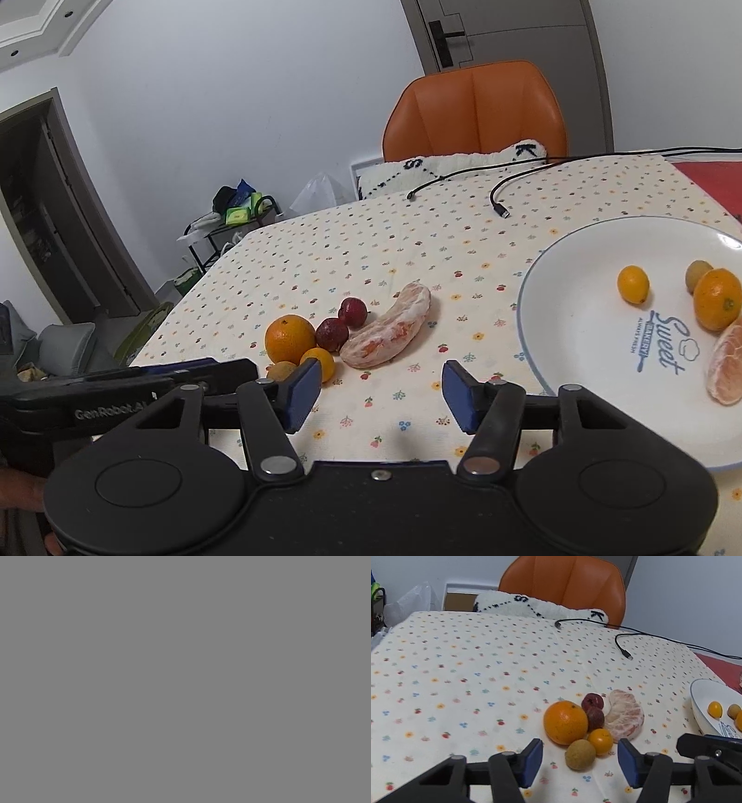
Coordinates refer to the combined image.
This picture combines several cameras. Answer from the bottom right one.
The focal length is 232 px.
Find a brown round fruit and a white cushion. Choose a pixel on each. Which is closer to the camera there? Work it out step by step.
Brown round fruit: at (579, 754), depth ≈ 18.8 cm
White cushion: at (537, 608), depth ≈ 75.0 cm
Depths: 18.8 < 75.0
Closer to the camera: brown round fruit
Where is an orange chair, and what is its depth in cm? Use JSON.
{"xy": [564, 580], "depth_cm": 83.4}
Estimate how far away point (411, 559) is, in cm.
108.5
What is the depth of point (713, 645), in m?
1.038
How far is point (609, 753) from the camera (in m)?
0.224
